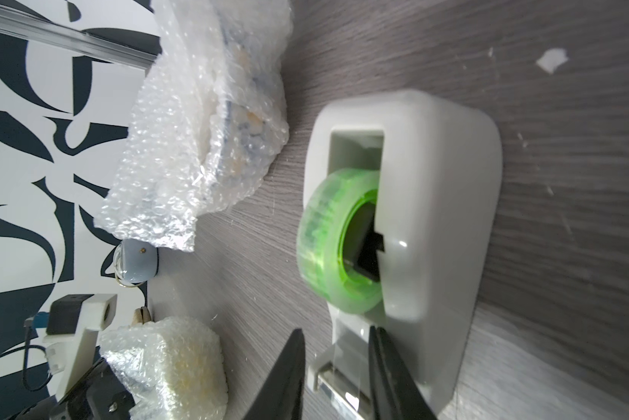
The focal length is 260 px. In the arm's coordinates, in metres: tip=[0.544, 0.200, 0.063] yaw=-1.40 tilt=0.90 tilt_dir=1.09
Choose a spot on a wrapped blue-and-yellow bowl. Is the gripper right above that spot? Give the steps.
Wrapped blue-and-yellow bowl: at (236, 122)
Spot straight below the gripper: (363, 331)
Gap right in the image ≈ -0.072 m
Gap up in the image ≈ 0.088 m
Image right, in the arm's axes = (cos(yaw), sin(yaw)) = (cos(-1.40), sin(-1.40)) = (0.170, -0.985)
Image up, in the arm's axes = (-sin(yaw), cos(yaw)) = (0.985, 0.170)
Move = gap right × image right + gap up × image up = -0.072 × (0.170, -0.985) + 0.088 × (0.985, 0.170) = (0.074, 0.086) m
Target = tip + move = (0.544, 0.200) + (0.074, 0.086) = (0.618, 0.286) m
Distance to move = √(0.074² + 0.086²) = 0.113 m
Lined up (within 0.02 m)? 0.113 ≥ 0.02, so no
